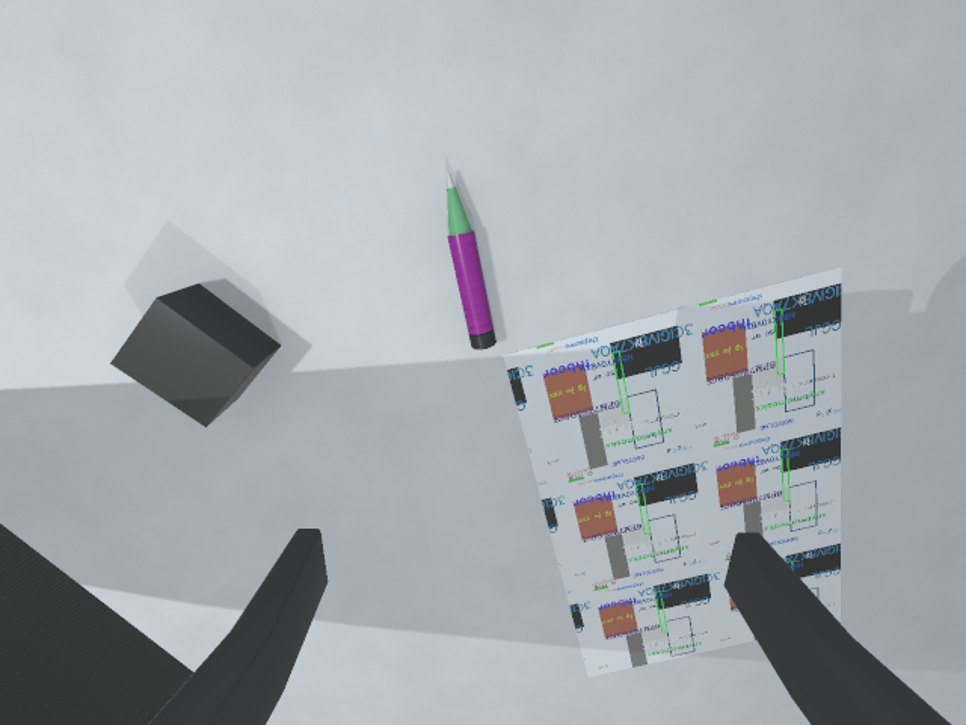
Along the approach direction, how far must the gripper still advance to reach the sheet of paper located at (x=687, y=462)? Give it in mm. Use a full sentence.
In the pointing direction, the distance still to close between the jaws and the sheet of paper located at (x=687, y=462) is 195 millimeters.

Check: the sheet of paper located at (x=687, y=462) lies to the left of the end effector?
No

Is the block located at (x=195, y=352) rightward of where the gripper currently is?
No

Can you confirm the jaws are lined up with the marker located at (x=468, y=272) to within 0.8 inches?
No

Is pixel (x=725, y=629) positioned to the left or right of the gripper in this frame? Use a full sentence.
Compared with the jaws, pixel (x=725, y=629) is off to the right.

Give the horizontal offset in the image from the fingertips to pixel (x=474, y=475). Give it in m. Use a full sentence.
To be in line with pixel (x=474, y=475), the fingertips should slide 0.017 meters to the left.

